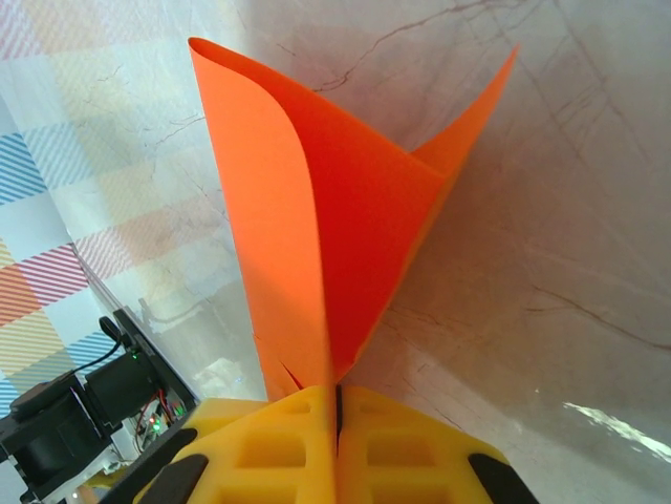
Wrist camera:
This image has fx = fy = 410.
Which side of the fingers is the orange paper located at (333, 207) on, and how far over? Best guess: 0.001 meters left.
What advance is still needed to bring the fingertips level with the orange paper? Something like 0.006 meters.
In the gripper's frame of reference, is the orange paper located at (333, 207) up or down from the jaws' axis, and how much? It's 0.046 meters up.
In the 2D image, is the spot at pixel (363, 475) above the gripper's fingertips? No.
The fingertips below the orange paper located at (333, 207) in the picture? Yes.
